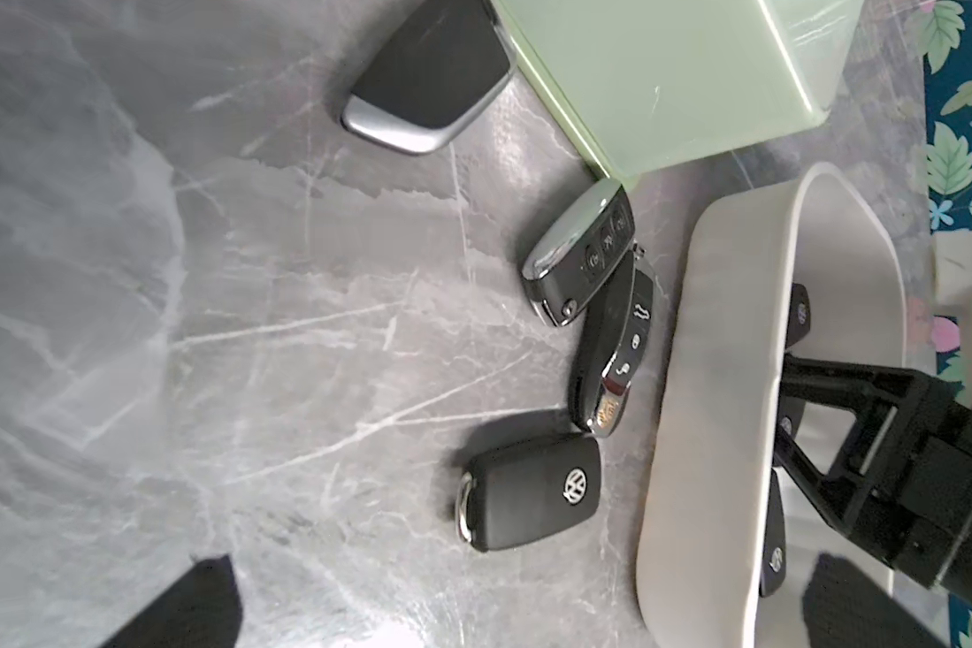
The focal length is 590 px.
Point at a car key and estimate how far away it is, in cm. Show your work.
Pixel: (530, 485)
Edges: (515, 444), (542, 538)
Size in pixels = √((542 - 515)² + (538 - 444)²) = 98 px
Real size ≈ 3.5 cm
Distance from the camera = focal length × real size / size in pixels = 590 × 3.5 / 98 = 21.1 cm
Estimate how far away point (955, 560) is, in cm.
20.2
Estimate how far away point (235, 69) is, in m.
0.172
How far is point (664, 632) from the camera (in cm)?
26.0
